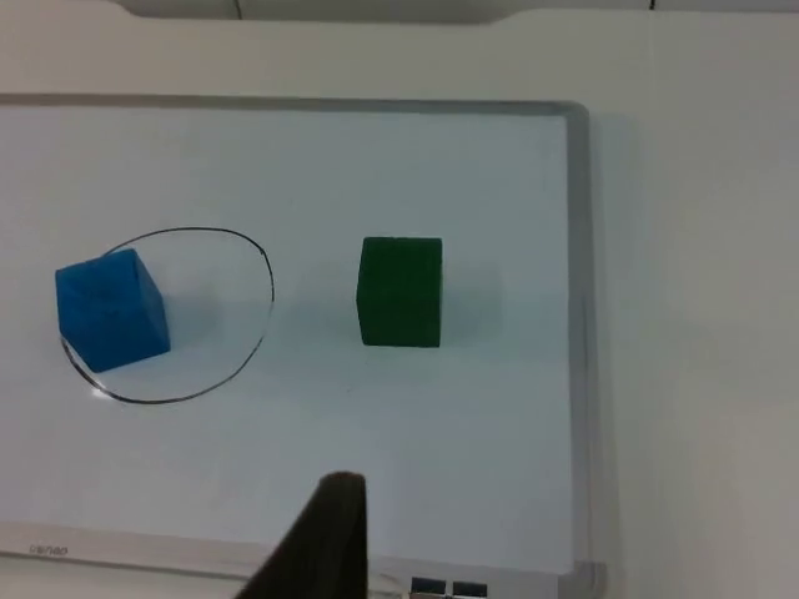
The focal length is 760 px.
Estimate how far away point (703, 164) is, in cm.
55.0
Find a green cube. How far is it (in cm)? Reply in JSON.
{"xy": [402, 291], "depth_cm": 43.1}
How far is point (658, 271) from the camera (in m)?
0.496
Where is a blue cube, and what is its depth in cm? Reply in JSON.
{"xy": [111, 310], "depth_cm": 44.1}
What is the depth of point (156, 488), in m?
0.430
